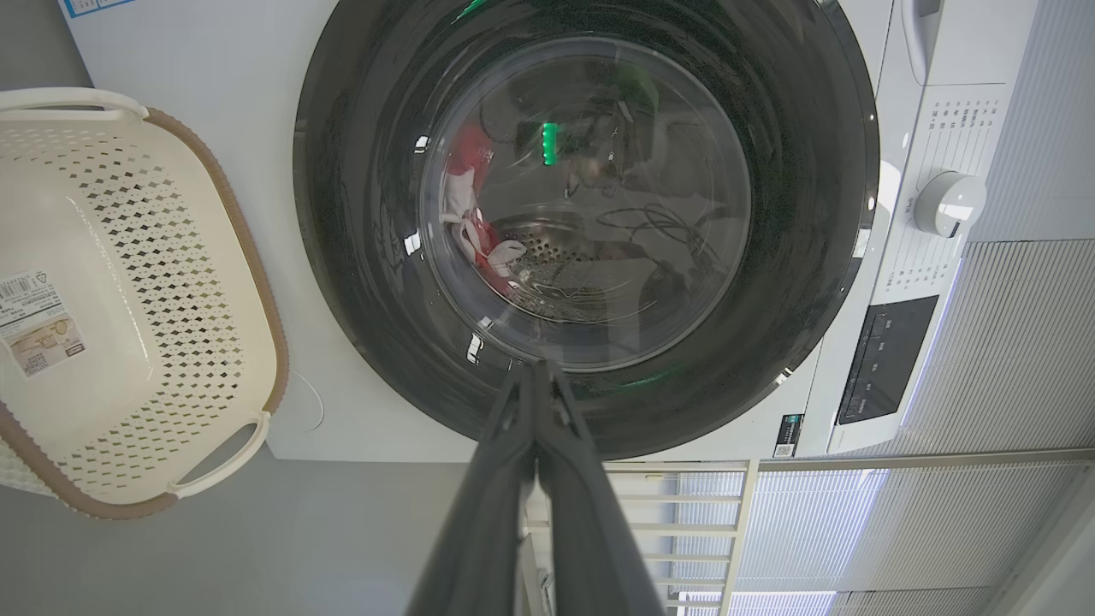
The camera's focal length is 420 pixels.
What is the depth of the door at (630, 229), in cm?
32.2
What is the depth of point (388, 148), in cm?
31.4
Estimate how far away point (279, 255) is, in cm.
39.5
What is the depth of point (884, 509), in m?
1.228
